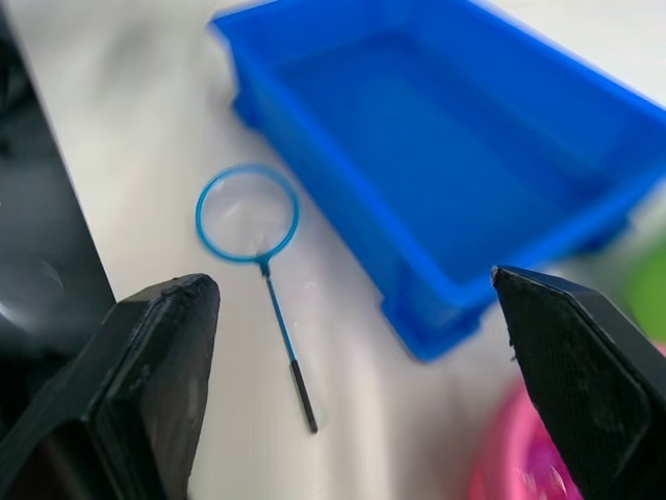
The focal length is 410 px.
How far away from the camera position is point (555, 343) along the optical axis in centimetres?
7.4

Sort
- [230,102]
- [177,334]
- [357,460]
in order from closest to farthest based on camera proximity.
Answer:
[177,334] → [357,460] → [230,102]

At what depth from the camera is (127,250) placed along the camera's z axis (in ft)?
0.86

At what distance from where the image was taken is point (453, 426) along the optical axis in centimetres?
20.8

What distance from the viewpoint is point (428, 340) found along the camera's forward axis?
226 mm

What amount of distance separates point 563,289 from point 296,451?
17.2cm

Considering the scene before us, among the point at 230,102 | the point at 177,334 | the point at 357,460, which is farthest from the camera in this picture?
the point at 230,102

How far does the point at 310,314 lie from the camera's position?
0.24m

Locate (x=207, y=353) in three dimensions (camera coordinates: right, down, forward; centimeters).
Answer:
(-2.8, 2.4, 9.0)

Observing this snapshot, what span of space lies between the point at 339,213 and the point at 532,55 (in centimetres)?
17.6

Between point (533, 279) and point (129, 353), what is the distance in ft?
0.24

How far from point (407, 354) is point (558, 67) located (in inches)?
8.35

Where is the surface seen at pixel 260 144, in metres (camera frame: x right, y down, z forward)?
(-0.054, -0.078, 0.309)

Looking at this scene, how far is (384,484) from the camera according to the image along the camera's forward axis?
195mm

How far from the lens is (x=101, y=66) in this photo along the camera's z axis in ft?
1.21

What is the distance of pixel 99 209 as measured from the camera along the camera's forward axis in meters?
0.28

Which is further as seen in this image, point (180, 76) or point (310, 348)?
point (180, 76)

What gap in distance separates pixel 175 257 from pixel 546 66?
0.28m

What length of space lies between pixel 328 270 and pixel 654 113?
211mm

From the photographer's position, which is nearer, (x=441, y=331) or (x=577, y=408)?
(x=577, y=408)

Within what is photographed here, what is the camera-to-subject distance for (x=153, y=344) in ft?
0.20

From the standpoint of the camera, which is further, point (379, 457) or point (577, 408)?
point (379, 457)

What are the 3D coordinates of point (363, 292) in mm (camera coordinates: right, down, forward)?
(19, 27, 246)
